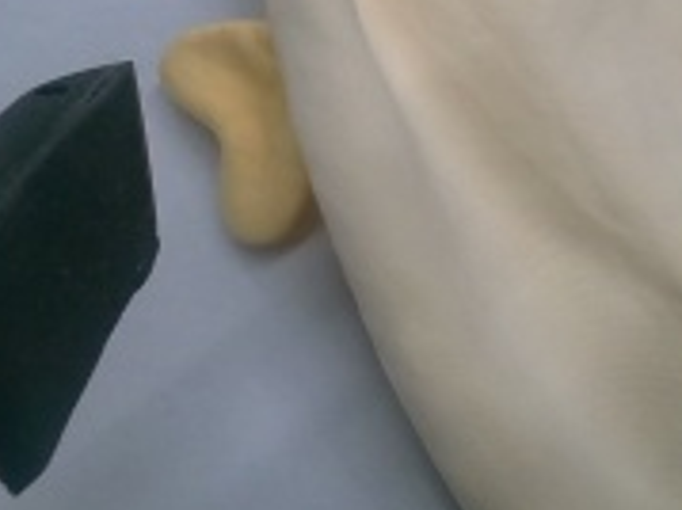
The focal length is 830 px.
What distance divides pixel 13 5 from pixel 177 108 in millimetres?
44

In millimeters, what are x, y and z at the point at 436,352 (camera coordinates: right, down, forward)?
(18, 18, 154)

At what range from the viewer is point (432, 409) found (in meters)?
0.152

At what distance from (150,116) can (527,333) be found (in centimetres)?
9.0

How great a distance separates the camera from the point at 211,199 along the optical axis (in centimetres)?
17.1

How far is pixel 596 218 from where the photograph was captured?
16.9 centimetres

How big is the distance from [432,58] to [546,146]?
0.032 metres

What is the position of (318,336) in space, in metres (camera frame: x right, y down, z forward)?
(-0.004, 0.016, 0.163)

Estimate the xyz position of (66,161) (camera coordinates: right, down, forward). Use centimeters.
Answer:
(-2.8, -1.0, 8.6)

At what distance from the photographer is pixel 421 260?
0.525ft

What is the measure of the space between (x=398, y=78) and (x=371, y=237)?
0.040 metres

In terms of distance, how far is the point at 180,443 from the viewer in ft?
0.504

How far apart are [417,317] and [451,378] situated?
13 millimetres

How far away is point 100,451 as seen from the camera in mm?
152

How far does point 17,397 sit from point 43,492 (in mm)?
77

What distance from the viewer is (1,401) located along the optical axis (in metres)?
0.077

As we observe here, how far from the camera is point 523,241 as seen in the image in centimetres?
16.8

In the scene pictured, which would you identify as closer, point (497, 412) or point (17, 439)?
point (17, 439)

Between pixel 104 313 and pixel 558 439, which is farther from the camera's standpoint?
pixel 558 439

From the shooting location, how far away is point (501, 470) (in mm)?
149

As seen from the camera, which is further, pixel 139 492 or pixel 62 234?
pixel 139 492
